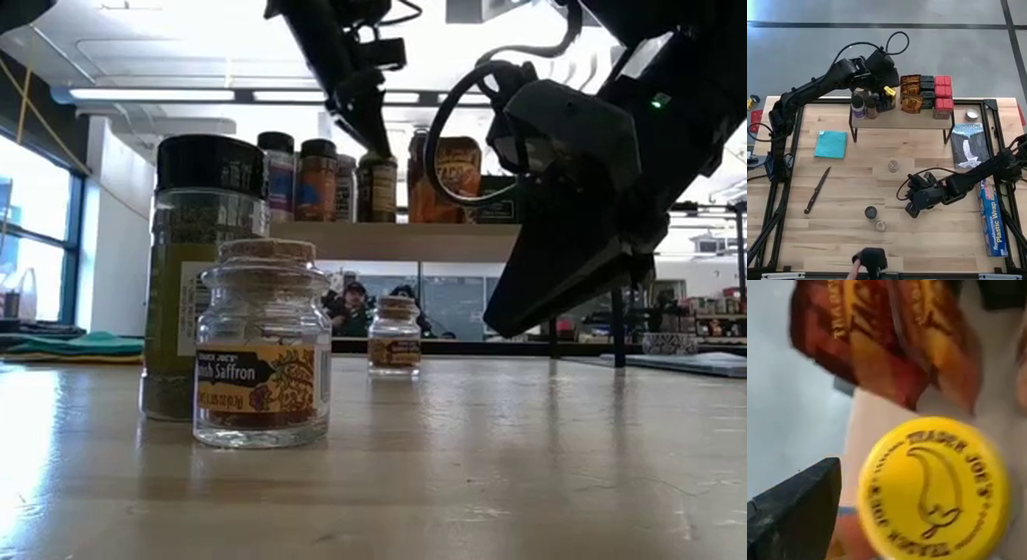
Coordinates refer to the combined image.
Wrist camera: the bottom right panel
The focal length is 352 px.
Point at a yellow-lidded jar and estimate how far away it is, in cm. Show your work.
Position in the image: (934, 495)
Edges: (857, 497), (1009, 497)
Span in pixels = 1009 - 857 = 152 px
Real span: about 4.8 cm
Distance from the camera = focal length * real span / span in pixels = 352 * 4.8 / 152 = 11.1 cm
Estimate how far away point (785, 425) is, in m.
1.412
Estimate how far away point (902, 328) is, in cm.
12.1
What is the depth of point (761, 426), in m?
1.452
